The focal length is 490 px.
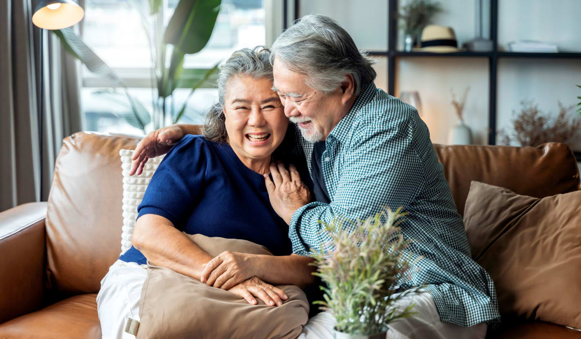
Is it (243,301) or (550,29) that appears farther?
(550,29)

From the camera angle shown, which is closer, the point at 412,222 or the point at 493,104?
the point at 412,222

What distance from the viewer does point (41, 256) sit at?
1785 millimetres

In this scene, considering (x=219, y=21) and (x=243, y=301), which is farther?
(x=219, y=21)

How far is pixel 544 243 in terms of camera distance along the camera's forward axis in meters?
1.52

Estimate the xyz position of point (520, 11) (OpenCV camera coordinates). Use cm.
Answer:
(183, -126, 392)

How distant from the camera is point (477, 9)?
3914 millimetres

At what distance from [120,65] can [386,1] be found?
215 centimetres

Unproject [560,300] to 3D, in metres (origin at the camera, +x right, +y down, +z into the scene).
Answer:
(0.78, 0.38, 1.42)

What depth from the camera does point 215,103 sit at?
1715mm

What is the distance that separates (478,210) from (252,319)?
3.02 ft

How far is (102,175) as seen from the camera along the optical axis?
72.4 inches

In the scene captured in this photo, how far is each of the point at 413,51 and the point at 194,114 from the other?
177 cm

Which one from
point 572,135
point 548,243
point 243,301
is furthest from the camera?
point 572,135

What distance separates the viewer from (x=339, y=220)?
1.21 m

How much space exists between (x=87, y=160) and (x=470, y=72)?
316 centimetres

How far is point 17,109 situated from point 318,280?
2.31m

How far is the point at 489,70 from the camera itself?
3949 millimetres

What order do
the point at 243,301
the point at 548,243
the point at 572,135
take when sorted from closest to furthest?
the point at 243,301
the point at 548,243
the point at 572,135

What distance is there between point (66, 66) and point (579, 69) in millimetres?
3963

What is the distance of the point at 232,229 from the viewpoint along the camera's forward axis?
150 cm

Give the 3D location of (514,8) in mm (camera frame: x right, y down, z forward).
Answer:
(1781, -1280, 3912)

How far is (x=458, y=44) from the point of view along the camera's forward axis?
3971mm
